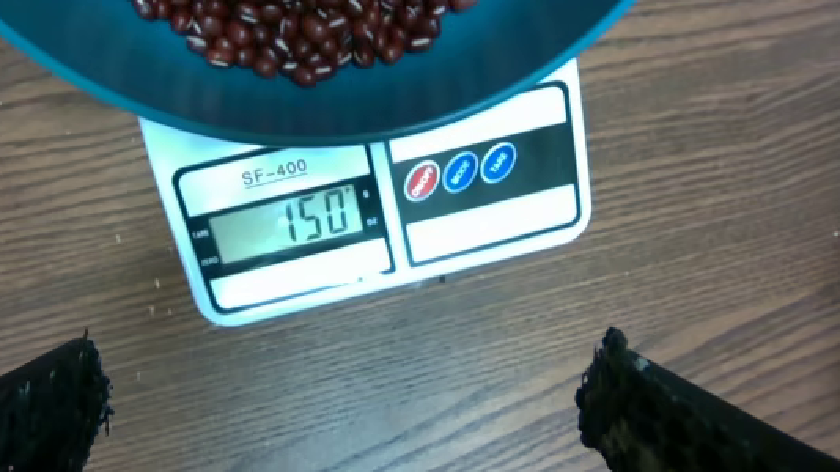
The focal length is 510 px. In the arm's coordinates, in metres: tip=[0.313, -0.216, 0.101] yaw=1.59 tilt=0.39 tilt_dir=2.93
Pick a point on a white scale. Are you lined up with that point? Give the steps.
White scale: at (313, 227)
Where the gripper would land: (330, 262)
Gap right in the image ≈ -0.006 m
Gap up in the image ≈ 0.013 m
Image right, in the arm's axes = (cos(yaw), sin(yaw)) = (cos(1.59), sin(1.59)) = (-0.019, 1.000)
Image up, in the arm's axes = (-sin(yaw), cos(yaw)) = (-1.000, -0.019)
Move = gap right × image right + gap up × image up = -0.006 × (-0.019, 1.000) + 0.013 × (-1.000, -0.019) = (-0.013, -0.006) m
Goal = tip + move = (0.313, -0.216) + (-0.013, -0.006) = (0.300, -0.222) m
Distance to move = √((-0.013)² + (-0.006)²) = 0.014 m
Lined up (within 0.02 m)? 0.014 < 0.02, so yes
